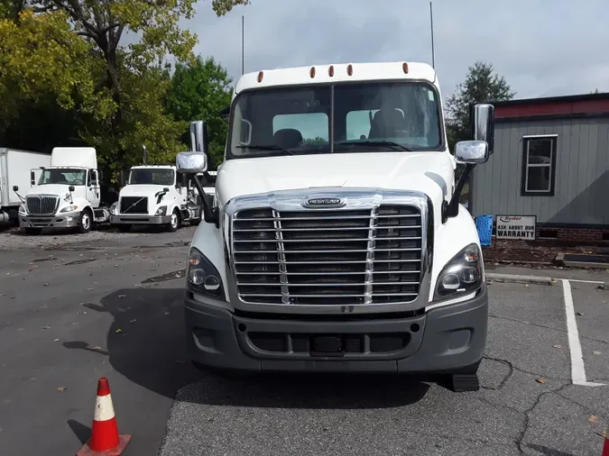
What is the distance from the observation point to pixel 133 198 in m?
20.0

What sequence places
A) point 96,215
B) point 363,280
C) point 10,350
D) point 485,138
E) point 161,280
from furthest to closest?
point 96,215 > point 161,280 > point 10,350 > point 485,138 > point 363,280

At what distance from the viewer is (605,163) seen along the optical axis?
1367cm

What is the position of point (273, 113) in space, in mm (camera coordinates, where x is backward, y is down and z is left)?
(-5238, -1083, 289)

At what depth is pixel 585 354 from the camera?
5484 mm

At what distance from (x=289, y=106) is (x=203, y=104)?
43.1 meters

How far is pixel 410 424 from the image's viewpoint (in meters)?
3.87

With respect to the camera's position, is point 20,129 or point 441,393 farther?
point 20,129

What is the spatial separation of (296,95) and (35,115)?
31303 millimetres

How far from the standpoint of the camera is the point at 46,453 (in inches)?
139

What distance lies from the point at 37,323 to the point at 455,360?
534cm

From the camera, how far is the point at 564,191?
14047 millimetres

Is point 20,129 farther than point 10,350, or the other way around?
point 20,129

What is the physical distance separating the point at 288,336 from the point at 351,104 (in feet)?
7.59

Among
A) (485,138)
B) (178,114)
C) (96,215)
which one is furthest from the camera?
(178,114)

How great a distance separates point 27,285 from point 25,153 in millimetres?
14540

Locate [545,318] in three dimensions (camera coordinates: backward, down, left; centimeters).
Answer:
(-696, 113, -301)

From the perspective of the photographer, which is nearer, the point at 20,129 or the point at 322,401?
the point at 322,401

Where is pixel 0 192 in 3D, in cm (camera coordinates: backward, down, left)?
(-2045, -131, 1117)

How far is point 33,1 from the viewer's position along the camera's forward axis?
24.9 metres

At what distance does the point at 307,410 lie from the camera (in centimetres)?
411

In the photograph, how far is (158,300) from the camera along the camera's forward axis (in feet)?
26.6

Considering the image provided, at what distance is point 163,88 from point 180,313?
818 inches
